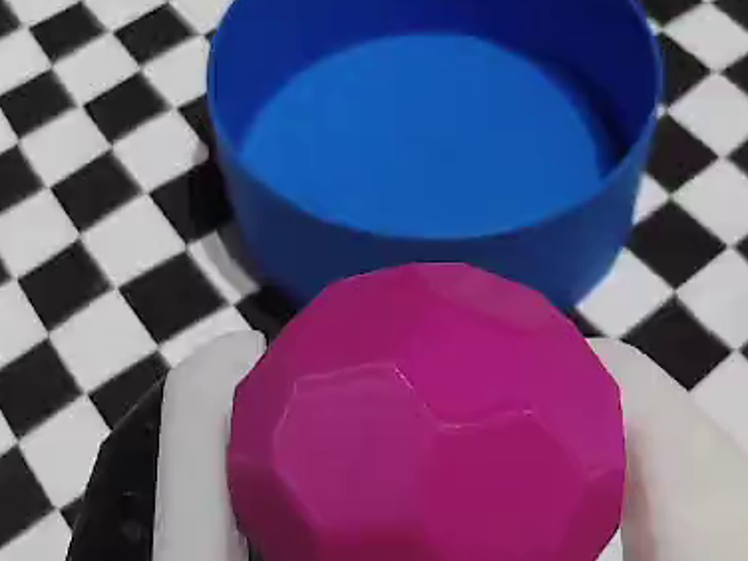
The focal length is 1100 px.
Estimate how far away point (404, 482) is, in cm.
8.5
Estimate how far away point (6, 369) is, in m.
0.224
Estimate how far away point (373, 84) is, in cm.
28.1
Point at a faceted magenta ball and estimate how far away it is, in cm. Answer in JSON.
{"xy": [428, 452], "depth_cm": 8.5}
